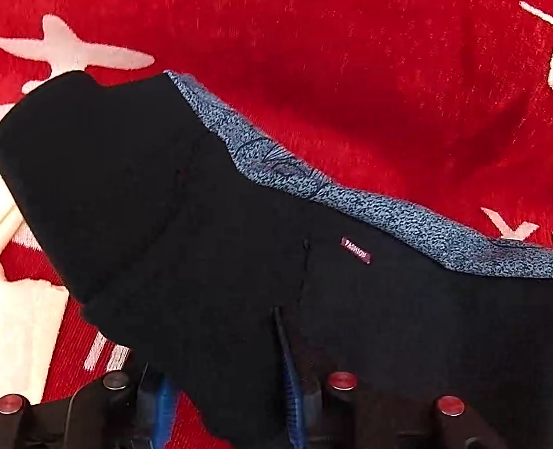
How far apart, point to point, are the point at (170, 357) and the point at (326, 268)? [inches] 3.8 in
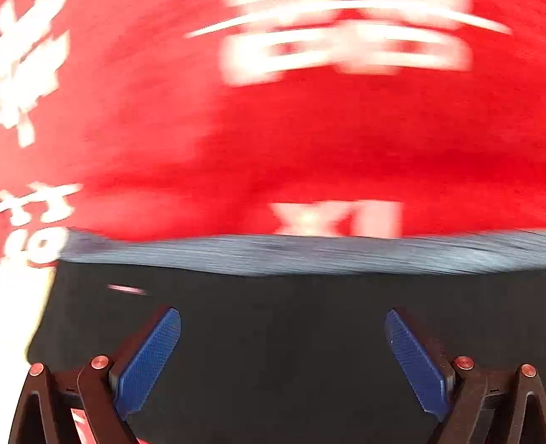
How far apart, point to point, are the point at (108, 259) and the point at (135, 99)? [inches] 6.4 in
